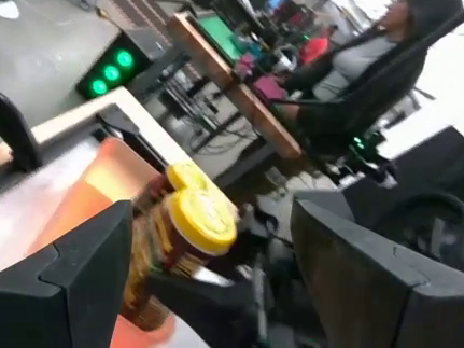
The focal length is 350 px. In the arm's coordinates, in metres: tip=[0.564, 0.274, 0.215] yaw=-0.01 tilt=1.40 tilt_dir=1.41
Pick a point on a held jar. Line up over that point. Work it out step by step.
Held jar: pixel (198, 224)
Going straight down, the gripper lands: below the picture
Gap right in the picture ≈ 0.059 m
Gap up in the picture ≈ 0.091 m
Picture right, in the arm's axes = (cos(yaw), sin(yaw)) = (cos(-0.01), sin(-0.01)) = (1.000, -0.010)
Picture up, in the arm's axes = (-sin(yaw), cos(yaw)) = (0.010, 1.000)
Move = gap right · picture right + gap up · picture up = 0.059 · (1.000, -0.010) + 0.091 · (0.010, 1.000) = (0.060, 0.090) m
New position = tip + move = (0.564, 0.274) + (0.060, 0.090) = (0.624, 0.364) m
Length of the move = √(0.060² + 0.090²) = 0.108 m
Lined up before the move (within 0.02 m)? 0.108 ≥ 0.02, so no
